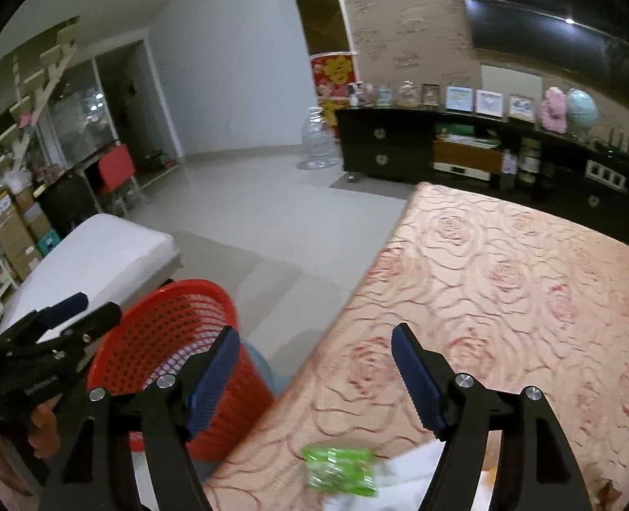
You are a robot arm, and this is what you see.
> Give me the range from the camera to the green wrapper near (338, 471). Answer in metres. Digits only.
0.14
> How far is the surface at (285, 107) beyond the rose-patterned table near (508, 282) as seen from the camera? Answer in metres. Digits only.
1.62
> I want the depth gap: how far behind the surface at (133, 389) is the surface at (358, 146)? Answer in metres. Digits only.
1.02
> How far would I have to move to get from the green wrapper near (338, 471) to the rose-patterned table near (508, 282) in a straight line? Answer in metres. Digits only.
0.29
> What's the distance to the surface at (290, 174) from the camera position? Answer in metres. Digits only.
1.77
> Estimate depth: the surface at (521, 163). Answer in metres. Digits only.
0.95
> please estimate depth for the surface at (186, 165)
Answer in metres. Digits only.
2.92
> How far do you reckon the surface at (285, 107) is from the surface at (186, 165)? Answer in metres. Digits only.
1.74
